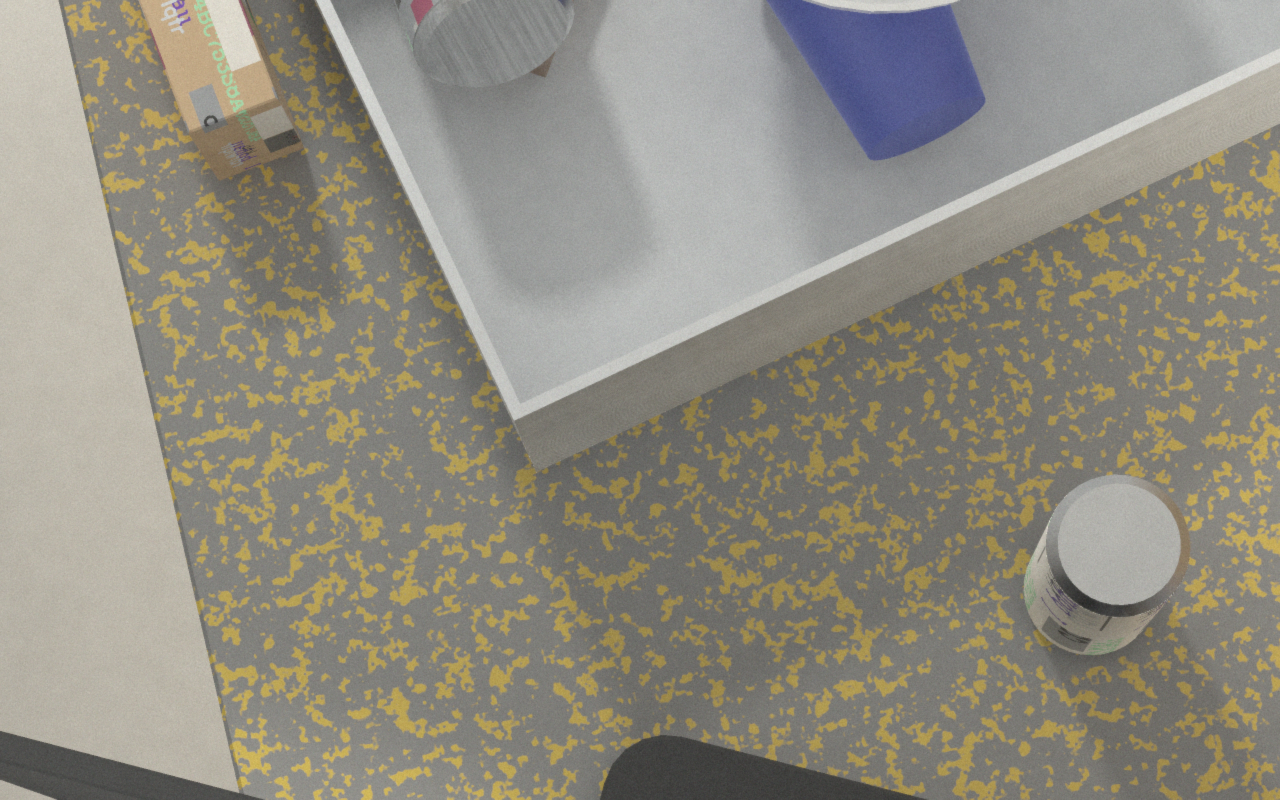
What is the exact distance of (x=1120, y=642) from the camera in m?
1.396

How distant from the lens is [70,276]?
2153 millimetres

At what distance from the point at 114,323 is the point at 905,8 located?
3.015 ft

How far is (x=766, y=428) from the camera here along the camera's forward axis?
1.454 meters

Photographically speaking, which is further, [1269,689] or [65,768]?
[1269,689]

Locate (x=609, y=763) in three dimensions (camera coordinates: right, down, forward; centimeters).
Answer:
(-1.2, 14.6, 143.1)

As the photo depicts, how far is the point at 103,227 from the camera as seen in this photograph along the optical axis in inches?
84.96

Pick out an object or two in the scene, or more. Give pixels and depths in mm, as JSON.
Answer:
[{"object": "can", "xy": [1106, 564], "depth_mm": 1303}]

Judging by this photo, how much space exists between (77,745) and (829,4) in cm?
93.6

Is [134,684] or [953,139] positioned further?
[134,684]

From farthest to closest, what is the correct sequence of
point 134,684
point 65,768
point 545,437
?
point 134,684, point 545,437, point 65,768

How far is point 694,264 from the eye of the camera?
4.803 ft

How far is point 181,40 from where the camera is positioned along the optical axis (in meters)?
1.411

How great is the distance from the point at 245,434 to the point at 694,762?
0.753 feet

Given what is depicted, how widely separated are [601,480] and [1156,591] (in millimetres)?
258

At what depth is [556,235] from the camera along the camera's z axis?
1.469 meters

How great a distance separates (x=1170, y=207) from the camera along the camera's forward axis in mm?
1463

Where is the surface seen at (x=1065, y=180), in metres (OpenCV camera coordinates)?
(0.165, -0.085, 1.378)
